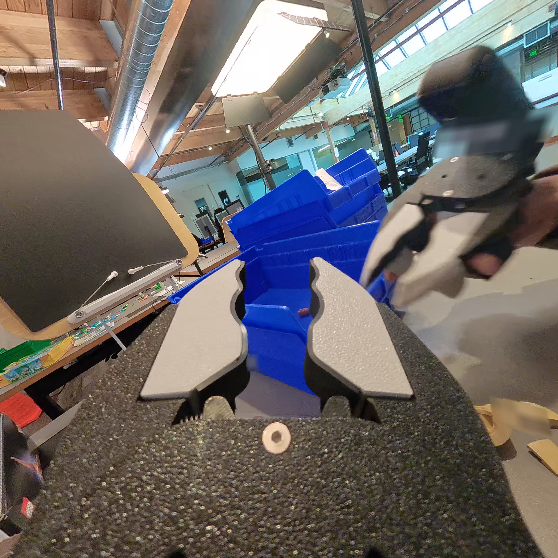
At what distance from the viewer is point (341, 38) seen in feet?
15.63

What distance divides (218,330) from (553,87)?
6.79 m

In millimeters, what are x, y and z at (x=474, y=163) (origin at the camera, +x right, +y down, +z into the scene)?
(163, -97, 196)

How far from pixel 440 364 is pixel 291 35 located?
2.491 ft

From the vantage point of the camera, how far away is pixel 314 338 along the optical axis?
0.08 metres

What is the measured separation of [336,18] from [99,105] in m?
4.03

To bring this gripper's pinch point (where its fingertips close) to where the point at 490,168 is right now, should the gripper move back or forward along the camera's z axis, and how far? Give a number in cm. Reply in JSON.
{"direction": "forward", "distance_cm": 4.0}

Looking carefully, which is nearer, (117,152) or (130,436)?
(130,436)

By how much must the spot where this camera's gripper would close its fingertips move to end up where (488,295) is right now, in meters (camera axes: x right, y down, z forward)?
(0.265, 0.030, 0.151)

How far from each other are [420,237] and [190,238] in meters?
0.48

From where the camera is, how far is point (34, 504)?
0.746 ft

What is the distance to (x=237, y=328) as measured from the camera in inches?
3.22

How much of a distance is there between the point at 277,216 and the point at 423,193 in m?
0.27

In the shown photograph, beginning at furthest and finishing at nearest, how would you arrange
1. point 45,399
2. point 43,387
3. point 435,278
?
point 45,399, point 43,387, point 435,278

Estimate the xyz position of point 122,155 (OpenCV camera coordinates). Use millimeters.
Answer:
(-2774, -2181, 4149)

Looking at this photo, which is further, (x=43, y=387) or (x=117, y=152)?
(x=117, y=152)

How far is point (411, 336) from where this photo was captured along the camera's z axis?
3.10 inches

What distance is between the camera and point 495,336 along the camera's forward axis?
0.24 m

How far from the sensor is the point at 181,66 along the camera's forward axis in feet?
9.08

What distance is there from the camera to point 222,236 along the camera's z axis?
389.8 centimetres

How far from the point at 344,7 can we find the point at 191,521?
5.51 m

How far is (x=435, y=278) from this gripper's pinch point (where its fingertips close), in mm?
126

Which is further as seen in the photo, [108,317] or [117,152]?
[117,152]

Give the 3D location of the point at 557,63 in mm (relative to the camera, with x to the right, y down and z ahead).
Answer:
(5330, -4119, 4475)

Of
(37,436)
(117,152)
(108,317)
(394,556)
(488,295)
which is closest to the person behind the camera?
(394,556)

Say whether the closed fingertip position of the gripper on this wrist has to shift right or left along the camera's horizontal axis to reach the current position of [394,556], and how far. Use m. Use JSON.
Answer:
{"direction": "right", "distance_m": 0.019}

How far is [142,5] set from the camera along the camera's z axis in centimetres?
182.3
